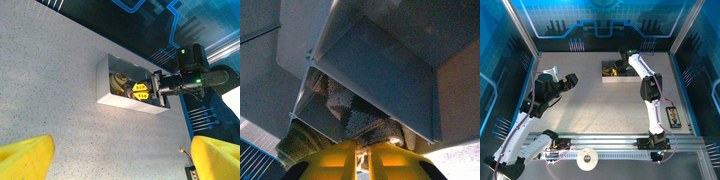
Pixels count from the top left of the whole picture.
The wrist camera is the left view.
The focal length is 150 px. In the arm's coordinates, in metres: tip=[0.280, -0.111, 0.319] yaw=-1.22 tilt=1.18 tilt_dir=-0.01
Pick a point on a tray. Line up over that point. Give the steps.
Tray: at (120, 101)
Where the gripper would land: (24, 169)
Offset right in the picture ≈ 0.203 m
Offset up in the picture ≈ 0.207 m
Picture right, in the arm's axes = (cos(yaw), sin(yaw)) = (cos(-1.22), sin(-1.22)) = (0.344, -0.939)
Picture up, in the arm's axes = (-sin(yaw), cos(yaw)) = (0.939, 0.344)
Move = offset right · picture right + offset up · picture up = 0.203 · (0.344, -0.939) + 0.207 · (0.939, 0.344) = (0.264, -0.119) m
New position = tip + move = (0.280, -0.111) + (0.264, -0.119) = (0.544, -0.230) m
Length of the move = √(0.264² + (-0.119)²) = 0.290 m
Already lined up (within 0.02 m)? 0.290 ≥ 0.02, so no
